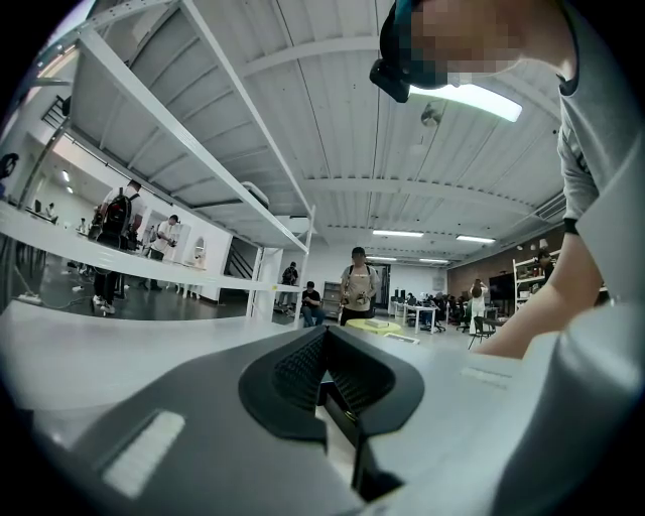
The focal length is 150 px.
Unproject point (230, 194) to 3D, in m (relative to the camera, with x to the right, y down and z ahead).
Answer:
(-0.473, -0.308, 0.667)

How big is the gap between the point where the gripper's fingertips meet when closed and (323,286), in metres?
4.740

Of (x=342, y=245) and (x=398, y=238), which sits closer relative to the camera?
(x=398, y=238)

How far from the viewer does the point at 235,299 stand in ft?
12.318

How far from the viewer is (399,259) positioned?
16.967 feet

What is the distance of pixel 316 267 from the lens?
4942mm

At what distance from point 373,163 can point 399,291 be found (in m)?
4.775

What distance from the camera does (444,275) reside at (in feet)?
16.964

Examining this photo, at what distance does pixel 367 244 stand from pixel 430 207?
263.1 centimetres

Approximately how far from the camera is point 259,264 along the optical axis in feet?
5.588

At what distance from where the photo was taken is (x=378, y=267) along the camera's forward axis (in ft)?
19.134

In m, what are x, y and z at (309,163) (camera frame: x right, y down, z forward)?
(-0.219, -1.409, 2.138)

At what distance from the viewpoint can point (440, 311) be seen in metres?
3.859

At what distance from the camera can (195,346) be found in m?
0.583

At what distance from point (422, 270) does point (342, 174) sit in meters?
5.088

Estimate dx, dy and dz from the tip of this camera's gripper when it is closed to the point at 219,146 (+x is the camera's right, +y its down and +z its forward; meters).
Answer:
(-0.724, -0.795, 0.675)

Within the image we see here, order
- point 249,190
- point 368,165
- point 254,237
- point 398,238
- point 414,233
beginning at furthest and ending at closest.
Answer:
point 398,238, point 414,233, point 368,165, point 254,237, point 249,190

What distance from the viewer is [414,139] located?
4.730ft

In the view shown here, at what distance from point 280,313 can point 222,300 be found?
4.741 ft

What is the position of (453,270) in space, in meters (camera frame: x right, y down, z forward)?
(5.345, 0.655, 5.191)

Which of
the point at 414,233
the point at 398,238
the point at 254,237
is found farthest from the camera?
the point at 398,238

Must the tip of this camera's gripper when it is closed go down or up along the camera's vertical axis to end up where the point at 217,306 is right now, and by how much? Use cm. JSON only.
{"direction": "down", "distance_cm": 108.3}

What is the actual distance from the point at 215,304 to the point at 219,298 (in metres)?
0.166

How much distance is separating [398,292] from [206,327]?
227.56 inches

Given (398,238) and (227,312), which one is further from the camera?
(398,238)

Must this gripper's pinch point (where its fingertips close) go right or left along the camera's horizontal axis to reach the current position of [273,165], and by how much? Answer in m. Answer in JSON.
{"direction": "left", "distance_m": 0.370}

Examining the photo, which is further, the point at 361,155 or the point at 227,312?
the point at 227,312
